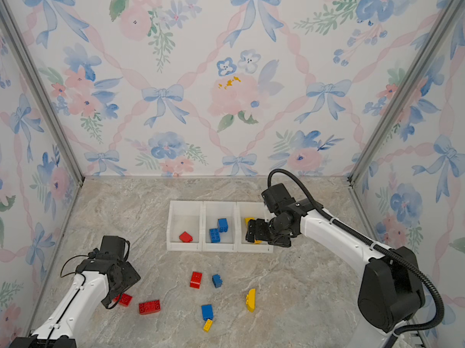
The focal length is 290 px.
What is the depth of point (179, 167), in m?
1.229
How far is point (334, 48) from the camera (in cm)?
86.7
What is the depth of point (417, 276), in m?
0.496
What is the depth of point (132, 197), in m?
1.165
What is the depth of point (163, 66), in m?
0.912
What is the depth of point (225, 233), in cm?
105.3
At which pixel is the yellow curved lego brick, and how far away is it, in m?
(251, 297), 0.876 m
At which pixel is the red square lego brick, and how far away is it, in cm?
(196, 276), 93.1 cm
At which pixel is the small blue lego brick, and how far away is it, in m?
(217, 280), 0.928 m
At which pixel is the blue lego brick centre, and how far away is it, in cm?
(208, 311), 87.3 cm
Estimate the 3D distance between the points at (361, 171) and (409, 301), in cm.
82.4
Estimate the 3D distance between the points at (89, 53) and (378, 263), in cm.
93.9
